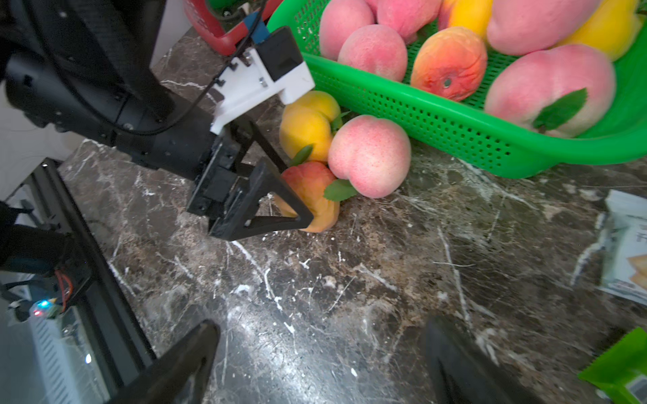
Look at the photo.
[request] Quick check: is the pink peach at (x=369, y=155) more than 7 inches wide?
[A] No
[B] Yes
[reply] [A]
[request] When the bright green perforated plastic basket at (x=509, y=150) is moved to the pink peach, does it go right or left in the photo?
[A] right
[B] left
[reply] [B]
